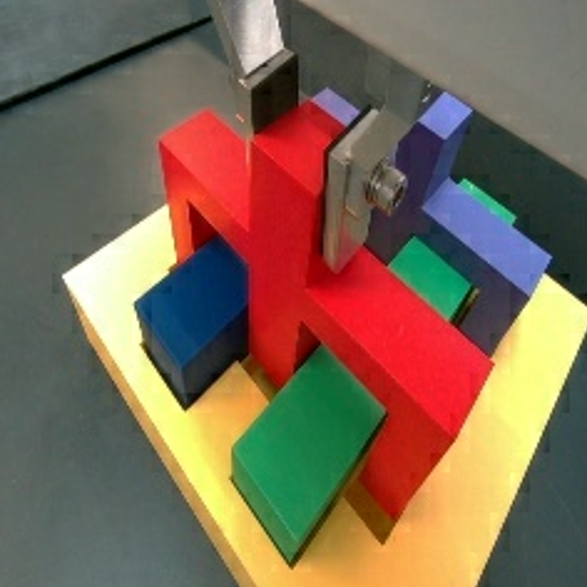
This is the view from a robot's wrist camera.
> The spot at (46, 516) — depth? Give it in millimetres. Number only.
207
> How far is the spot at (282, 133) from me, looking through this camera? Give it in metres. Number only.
0.132
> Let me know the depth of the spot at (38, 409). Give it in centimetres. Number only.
23.3
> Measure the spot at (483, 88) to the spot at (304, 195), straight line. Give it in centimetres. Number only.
6.2
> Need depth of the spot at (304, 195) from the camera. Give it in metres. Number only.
0.121
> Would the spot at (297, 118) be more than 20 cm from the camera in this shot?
no
